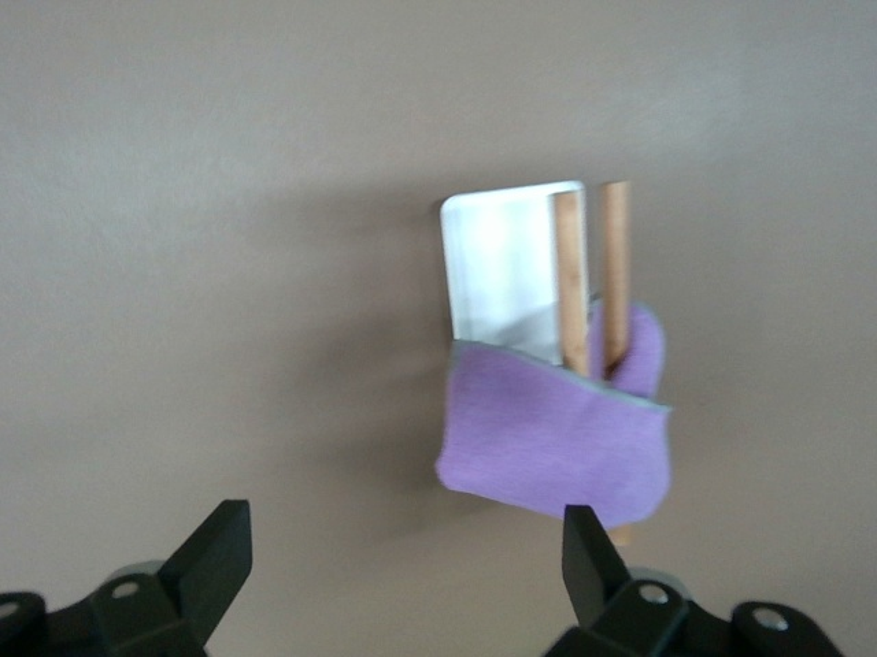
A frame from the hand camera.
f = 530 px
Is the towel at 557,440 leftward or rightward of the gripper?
right

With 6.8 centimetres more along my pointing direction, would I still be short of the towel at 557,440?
Yes

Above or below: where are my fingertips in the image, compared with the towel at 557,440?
Below

